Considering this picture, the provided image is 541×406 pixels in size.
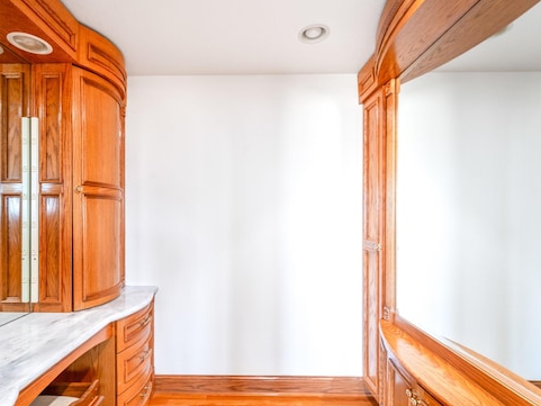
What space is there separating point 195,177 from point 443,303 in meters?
1.77

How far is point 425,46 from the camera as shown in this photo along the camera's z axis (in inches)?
57.7

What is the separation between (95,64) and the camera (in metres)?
1.64

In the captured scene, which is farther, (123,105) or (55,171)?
(123,105)

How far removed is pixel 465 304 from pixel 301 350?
118cm

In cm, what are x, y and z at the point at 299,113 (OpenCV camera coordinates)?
(21, -68, 228)

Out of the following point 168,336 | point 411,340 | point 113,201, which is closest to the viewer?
point 411,340

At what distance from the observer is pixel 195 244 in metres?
2.20

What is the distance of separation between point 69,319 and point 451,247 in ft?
6.81

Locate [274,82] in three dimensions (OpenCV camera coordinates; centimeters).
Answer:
(2, -92, 228)

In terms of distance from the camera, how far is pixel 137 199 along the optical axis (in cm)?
218

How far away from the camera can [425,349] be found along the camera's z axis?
4.65ft

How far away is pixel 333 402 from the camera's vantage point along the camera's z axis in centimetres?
212

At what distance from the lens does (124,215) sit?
213cm

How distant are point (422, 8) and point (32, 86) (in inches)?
76.1

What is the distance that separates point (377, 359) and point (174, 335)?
1.45 metres

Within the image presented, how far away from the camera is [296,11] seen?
5.17 feet

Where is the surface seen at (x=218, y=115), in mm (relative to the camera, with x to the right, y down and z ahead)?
(-410, -673, 2245)

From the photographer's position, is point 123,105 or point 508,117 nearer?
point 508,117

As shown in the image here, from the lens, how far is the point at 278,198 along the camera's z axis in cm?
225

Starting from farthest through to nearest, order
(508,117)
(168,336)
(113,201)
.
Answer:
(168,336) > (113,201) > (508,117)

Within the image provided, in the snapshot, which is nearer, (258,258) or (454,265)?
(454,265)

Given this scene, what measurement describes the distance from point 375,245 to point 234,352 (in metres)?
1.30
